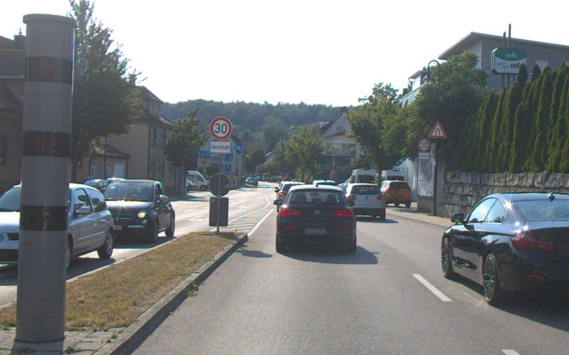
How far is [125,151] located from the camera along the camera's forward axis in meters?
71.7

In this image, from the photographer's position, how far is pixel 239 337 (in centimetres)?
771

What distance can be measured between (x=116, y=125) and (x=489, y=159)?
22.9m

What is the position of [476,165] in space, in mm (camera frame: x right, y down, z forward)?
(8094, -475, 33076)

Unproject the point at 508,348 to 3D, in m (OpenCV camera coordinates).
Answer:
(2.10, 1.53, 7.33)

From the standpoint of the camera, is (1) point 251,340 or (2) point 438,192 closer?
(1) point 251,340

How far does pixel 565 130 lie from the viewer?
81.9ft

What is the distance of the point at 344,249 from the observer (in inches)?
638

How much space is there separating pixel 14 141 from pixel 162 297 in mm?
38693

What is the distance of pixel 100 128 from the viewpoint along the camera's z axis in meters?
44.7

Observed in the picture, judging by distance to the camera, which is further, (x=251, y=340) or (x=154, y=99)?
(x=154, y=99)

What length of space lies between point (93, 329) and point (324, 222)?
359 inches

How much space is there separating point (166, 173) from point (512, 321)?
70.5 m

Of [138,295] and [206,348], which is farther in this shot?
[138,295]

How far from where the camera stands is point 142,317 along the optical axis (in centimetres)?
822

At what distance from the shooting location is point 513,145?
1137 inches

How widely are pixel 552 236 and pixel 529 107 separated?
2016cm

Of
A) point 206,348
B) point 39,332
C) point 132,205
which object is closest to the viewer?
point 39,332

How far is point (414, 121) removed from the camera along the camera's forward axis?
1514 inches

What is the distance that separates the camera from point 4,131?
44188mm

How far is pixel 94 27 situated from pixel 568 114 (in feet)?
98.2

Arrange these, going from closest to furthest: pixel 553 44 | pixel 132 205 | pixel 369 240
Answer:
pixel 132 205, pixel 369 240, pixel 553 44

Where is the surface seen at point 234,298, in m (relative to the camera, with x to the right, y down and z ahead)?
(-0.64, 1.49, 10.28)
